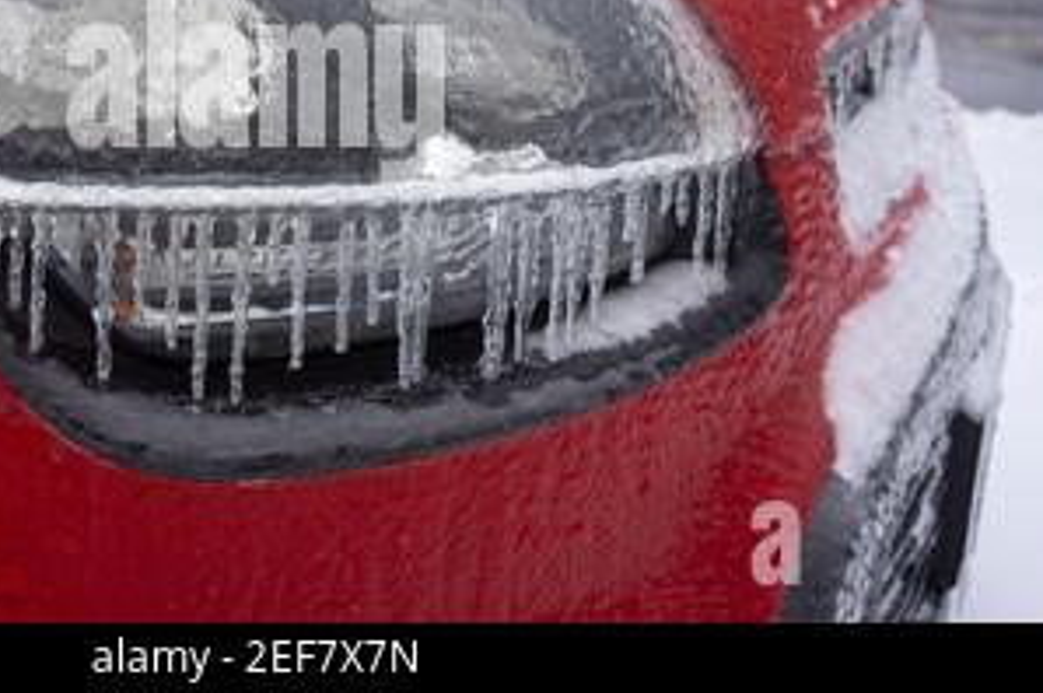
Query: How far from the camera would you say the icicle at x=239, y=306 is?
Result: approximately 853 millimetres
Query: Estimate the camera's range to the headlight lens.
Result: approximately 848 millimetres
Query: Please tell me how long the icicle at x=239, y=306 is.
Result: approximately 70 millimetres
